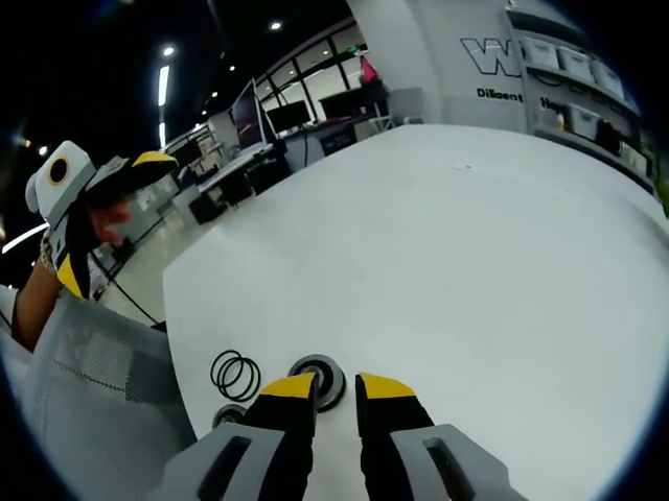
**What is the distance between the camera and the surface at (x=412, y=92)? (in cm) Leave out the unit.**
158.3

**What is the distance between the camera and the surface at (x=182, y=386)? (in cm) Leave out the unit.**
17.5

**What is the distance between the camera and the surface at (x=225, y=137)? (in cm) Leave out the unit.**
419.2

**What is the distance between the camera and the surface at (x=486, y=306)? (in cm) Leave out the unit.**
15.6

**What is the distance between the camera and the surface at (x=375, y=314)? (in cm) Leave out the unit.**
18.8

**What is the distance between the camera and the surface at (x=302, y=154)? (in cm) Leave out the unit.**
189.7

